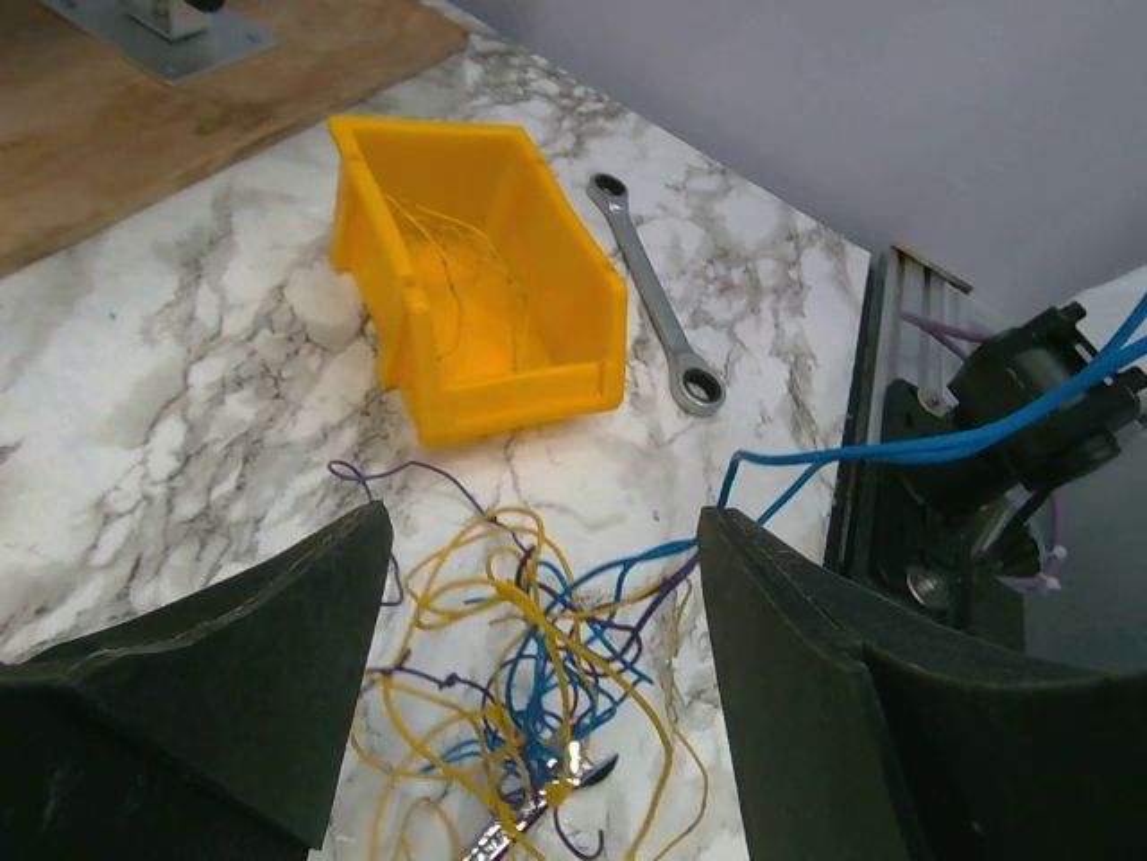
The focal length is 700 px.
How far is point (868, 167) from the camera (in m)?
0.65
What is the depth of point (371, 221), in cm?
33.9
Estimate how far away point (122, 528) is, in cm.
29.0
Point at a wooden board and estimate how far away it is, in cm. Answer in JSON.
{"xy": [101, 139], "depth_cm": 39.0}
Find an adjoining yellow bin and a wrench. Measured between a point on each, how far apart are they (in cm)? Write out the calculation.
Adjoining yellow bin: at (495, 300), depth ≈ 44.3 cm
Wrench: at (694, 386), depth ≈ 47.1 cm
Gap across the image ≈ 14.0 cm
Depth gap = 47.1 − 44.3 = 2.8 cm
Distance = √(gap across the image² + depth gap²) = √(14.0² + 2.8²) = 14.3 cm
